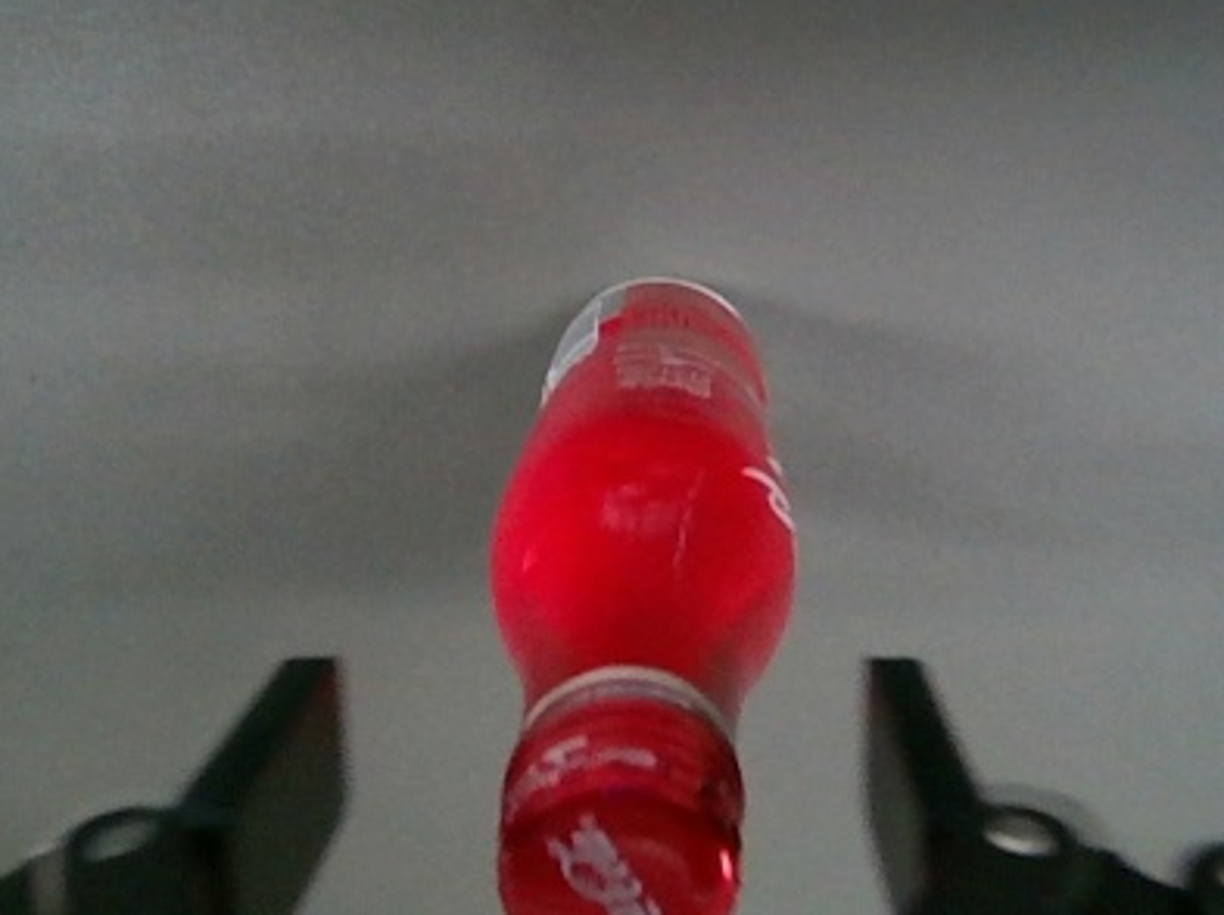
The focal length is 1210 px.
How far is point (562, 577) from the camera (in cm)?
16.3
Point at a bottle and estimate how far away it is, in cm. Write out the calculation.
Pixel: (643, 527)
Opposite edges: (502, 628), (783, 628)
Size in pixels = 783 - 502 = 281 px
True size ≈ 4.1 cm
Distance from the camera = focal length × true size / size in pixels = 1210 × 4.1 / 281 = 17.7 cm
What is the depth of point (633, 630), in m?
0.153
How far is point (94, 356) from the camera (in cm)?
30.6
